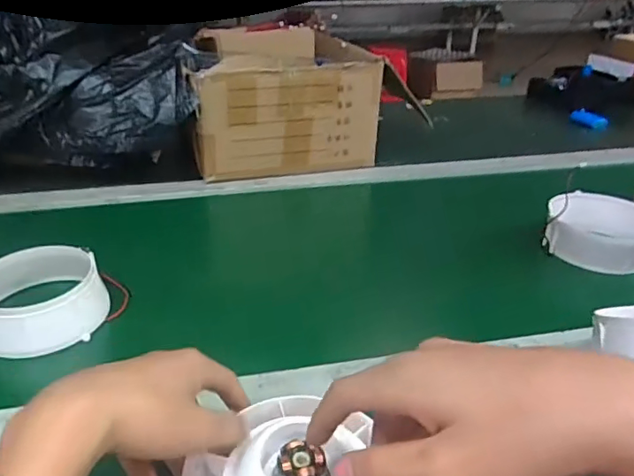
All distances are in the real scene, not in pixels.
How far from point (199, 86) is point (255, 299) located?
370 millimetres

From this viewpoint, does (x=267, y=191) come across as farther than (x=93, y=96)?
Yes

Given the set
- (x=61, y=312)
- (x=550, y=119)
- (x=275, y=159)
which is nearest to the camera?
(x=61, y=312)

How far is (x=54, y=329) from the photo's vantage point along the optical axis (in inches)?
18.72

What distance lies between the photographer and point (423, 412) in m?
0.22

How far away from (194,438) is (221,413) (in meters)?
0.03

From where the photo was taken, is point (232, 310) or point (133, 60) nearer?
point (133, 60)

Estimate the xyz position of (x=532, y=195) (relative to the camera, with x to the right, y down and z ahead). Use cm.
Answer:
(32.8, -6.4, 81.7)

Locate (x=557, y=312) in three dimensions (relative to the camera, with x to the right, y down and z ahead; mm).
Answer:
(364, 114, 816)

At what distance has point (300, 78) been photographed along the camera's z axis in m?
0.76

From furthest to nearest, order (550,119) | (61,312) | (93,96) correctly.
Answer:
(550,119) > (93,96) > (61,312)

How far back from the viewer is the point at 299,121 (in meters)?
0.80

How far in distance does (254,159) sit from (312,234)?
0.602 ft

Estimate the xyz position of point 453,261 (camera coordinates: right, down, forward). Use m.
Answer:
(0.229, 0.040, 0.896)

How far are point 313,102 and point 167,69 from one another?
0.22 meters

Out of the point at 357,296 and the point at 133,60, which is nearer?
the point at 133,60

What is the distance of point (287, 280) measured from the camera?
914 millimetres

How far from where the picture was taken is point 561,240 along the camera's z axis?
640mm

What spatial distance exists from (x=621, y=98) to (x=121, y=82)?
110.2 centimetres

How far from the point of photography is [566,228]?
62.2cm

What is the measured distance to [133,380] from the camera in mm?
267

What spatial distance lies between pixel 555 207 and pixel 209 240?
0.52 meters

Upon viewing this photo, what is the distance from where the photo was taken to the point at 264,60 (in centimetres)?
73.8
